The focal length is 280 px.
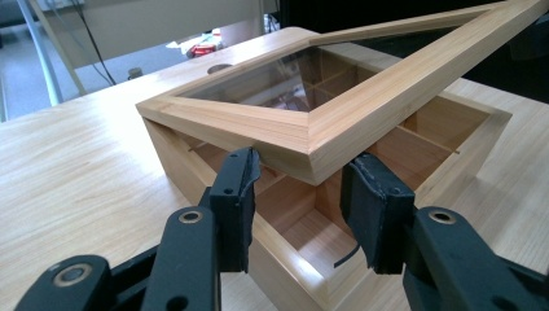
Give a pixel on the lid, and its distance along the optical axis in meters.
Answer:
(389,97), 0.102 meters

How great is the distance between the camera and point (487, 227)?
236 mm

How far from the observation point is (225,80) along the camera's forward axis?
0.29 metres

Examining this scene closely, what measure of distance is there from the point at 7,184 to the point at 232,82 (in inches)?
10.76

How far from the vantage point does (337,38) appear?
0.31 meters

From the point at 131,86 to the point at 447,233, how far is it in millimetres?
516

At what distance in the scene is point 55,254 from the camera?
23.9 cm

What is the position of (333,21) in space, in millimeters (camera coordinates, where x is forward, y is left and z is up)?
(1451, -305, 696)

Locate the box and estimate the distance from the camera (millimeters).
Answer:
[175, 161], 233 millimeters

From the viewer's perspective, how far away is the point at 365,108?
100 millimetres

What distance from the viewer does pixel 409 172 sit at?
0.775ft

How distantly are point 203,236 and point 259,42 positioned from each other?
59.3cm

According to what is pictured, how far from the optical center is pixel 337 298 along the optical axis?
132 millimetres

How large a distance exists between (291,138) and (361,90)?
0.149 ft

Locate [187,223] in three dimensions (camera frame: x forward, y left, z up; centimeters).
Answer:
(6.6, 2.1, -1.6)

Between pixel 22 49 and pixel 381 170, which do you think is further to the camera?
pixel 22 49

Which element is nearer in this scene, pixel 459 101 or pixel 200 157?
pixel 200 157

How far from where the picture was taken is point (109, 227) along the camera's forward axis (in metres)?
0.26

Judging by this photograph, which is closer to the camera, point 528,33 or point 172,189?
point 528,33
